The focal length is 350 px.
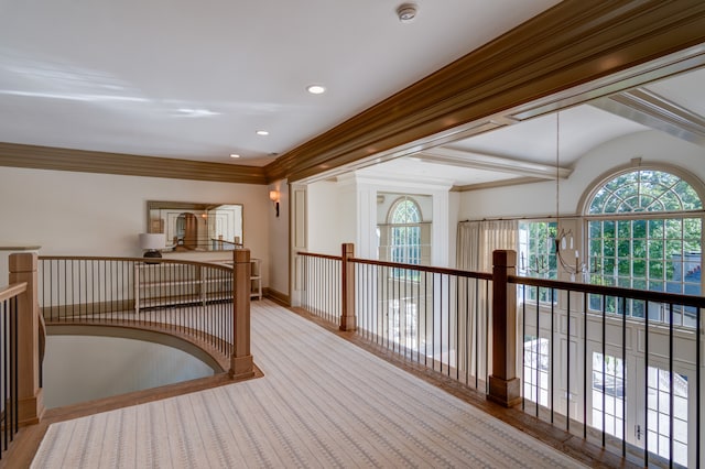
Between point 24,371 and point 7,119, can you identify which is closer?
point 24,371

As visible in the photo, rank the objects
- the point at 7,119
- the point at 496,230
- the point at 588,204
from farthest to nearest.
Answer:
the point at 496,230 > the point at 588,204 > the point at 7,119

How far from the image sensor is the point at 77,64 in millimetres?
2617

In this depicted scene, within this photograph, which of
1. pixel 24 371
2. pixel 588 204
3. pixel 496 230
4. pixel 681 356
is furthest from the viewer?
pixel 496 230

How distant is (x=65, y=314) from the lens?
5062 millimetres

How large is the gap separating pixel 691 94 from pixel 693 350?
146 inches

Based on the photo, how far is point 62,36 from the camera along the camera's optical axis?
225 centimetres

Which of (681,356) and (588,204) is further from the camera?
(588,204)

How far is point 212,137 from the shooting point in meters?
4.55

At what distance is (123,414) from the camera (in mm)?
2479

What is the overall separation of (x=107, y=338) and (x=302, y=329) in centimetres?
263

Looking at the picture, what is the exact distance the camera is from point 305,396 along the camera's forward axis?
9.04 ft

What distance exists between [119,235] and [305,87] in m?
4.27

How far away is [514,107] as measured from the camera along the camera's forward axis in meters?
2.33

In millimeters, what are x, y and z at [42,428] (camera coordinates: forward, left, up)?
(2281, 2003, -1256)

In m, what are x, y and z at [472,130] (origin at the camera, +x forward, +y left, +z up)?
(2.77, -0.94, 0.82)

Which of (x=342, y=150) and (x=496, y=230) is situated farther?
(x=496, y=230)

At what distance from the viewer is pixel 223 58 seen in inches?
102

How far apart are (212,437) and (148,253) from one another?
4124mm

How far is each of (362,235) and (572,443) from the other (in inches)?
185

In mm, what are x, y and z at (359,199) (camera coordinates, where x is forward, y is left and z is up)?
(6453, -131, 634)

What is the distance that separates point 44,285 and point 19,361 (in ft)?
11.9

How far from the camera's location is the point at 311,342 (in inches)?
157
